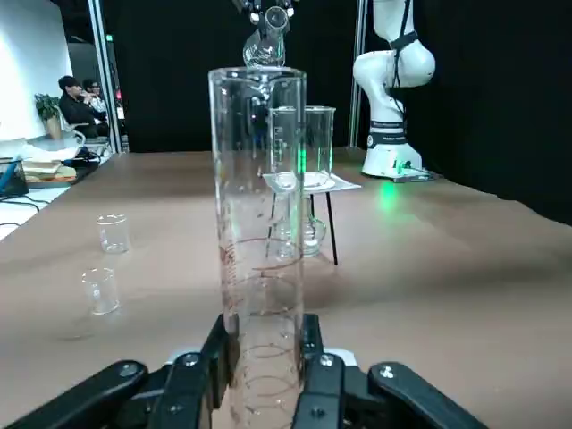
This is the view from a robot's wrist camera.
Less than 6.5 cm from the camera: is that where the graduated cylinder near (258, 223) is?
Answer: No
